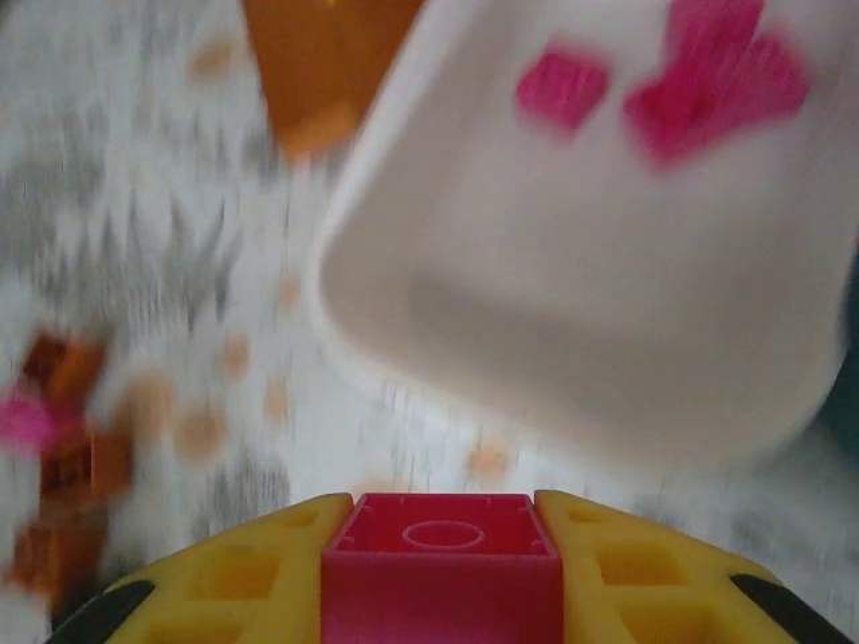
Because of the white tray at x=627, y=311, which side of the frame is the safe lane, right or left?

left

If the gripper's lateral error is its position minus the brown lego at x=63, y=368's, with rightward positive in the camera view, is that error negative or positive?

positive

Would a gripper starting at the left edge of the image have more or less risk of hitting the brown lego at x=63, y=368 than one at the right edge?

more

